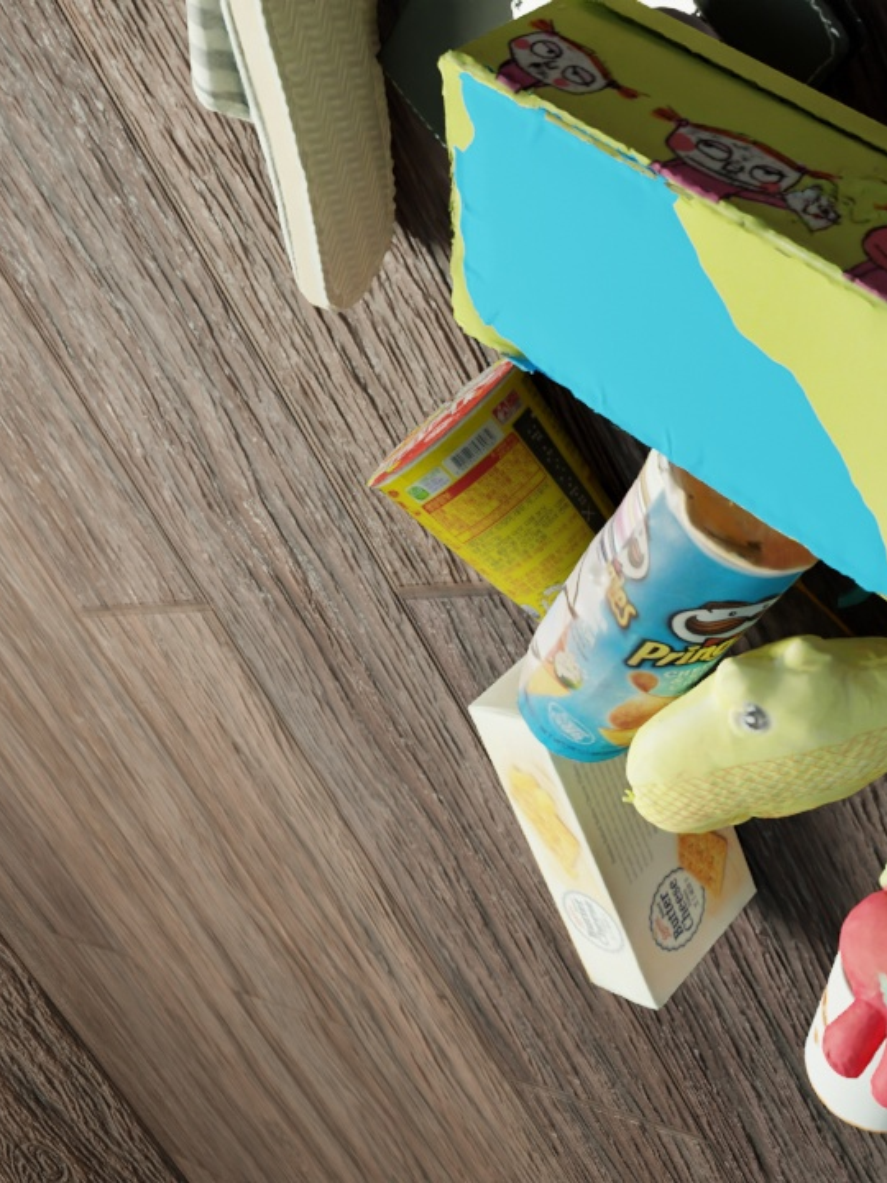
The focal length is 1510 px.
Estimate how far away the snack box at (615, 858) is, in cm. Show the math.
Endpoints: (467, 709), (735, 919)
True span: about 19.1 cm
Apparent span = sqrt((735 - 467)^2 + (919 - 709)^2) = 340 px
Depth = focal length * true span / apparent span = 1510 * 19.1 / 340 = 84.8 cm
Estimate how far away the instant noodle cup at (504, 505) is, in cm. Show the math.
Endpoints: (410, 433), (575, 565)
True span: about 10.7 cm
Apparent span = sqrt((575 - 410)^2 + (565 - 433)^2) = 211 px
Depth = focal length * true span / apparent span = 1510 * 10.7 / 211 = 76.6 cm
